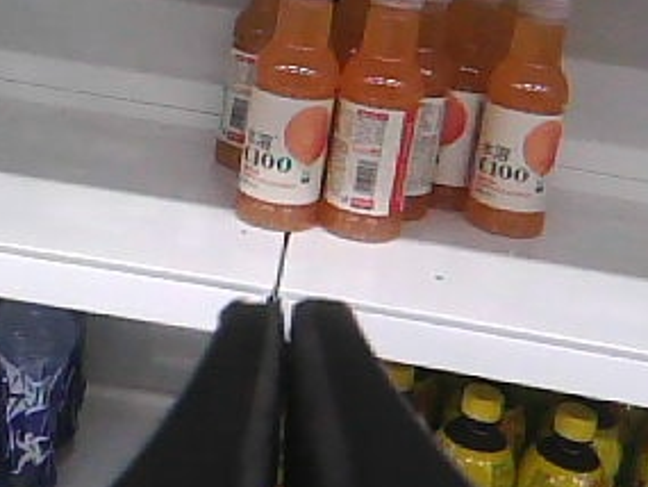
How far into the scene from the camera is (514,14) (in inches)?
35.29

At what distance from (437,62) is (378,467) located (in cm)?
80.3

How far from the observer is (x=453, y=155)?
93.2cm

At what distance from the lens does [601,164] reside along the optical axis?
106.1 cm

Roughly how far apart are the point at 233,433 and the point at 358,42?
30.68 inches

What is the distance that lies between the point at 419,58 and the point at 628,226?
0.881ft

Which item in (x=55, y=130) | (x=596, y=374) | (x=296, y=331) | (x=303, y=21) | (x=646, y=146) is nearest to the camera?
(x=296, y=331)

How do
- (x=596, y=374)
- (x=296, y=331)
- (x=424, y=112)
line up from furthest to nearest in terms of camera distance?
1. (x=424, y=112)
2. (x=596, y=374)
3. (x=296, y=331)

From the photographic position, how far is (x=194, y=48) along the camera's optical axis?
1.040m

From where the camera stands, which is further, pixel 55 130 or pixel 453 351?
pixel 55 130

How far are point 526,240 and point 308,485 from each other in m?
0.838

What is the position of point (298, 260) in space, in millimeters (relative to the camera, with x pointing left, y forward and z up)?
(18, 801, -12)

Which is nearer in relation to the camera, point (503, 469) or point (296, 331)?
point (296, 331)

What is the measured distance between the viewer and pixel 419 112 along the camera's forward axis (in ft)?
2.786

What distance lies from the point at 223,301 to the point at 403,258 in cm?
15.5

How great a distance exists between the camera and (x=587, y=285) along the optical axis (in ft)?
2.783

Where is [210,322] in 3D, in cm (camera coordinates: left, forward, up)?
(7.5, 75.0, -5.1)

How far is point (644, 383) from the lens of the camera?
0.750 meters

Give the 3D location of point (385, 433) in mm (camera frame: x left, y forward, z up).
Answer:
(-5, 92, -15)

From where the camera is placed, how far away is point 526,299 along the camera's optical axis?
2.635 ft

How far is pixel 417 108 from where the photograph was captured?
2.730ft

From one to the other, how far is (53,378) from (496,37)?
463mm

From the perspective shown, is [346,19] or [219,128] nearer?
[346,19]
